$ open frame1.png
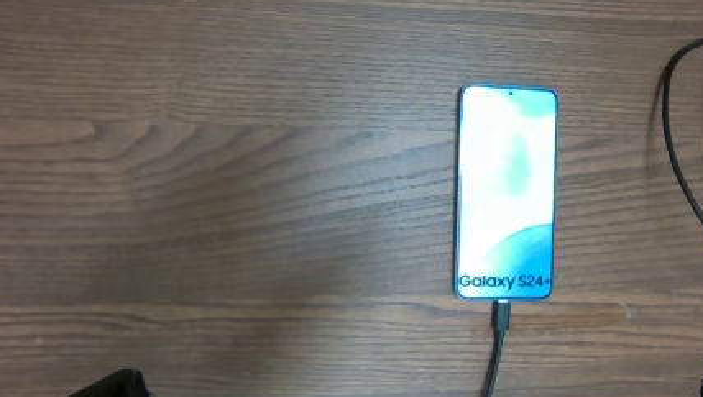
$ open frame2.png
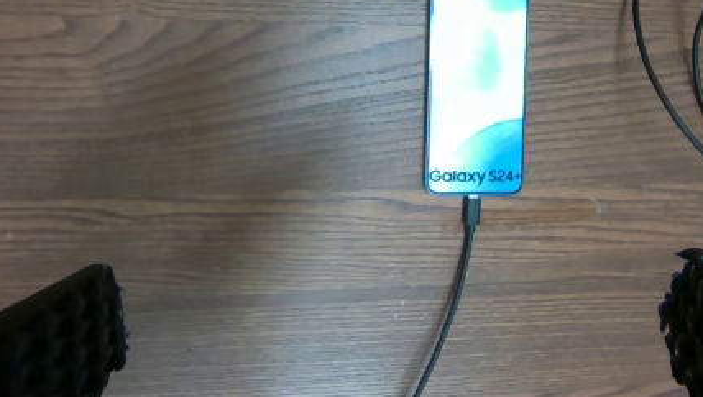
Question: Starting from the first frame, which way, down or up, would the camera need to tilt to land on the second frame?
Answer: down

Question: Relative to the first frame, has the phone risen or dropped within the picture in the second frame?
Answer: risen

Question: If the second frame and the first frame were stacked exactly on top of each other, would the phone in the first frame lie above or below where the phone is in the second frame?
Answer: below

